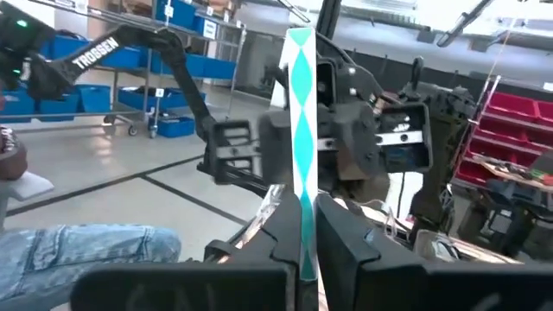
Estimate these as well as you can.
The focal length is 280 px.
sensor-to-point <481, 266> distance - 0.1 feet
point <481, 266> / point <100, 50> distance - 2.4 feet
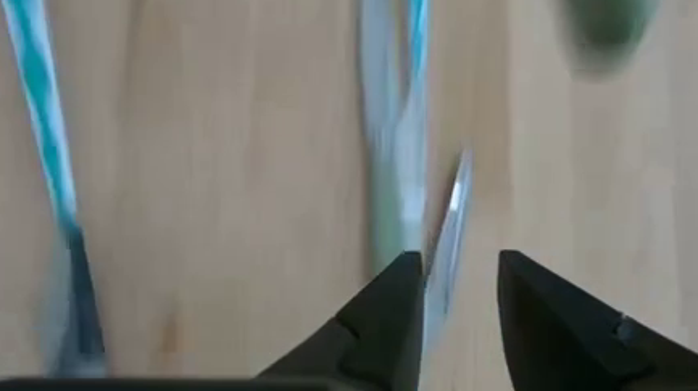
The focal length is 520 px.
sensor-to-point <656, 237> distance - 1.0 feet
point <656, 237> / point <58, 206> distance - 1.0 feet
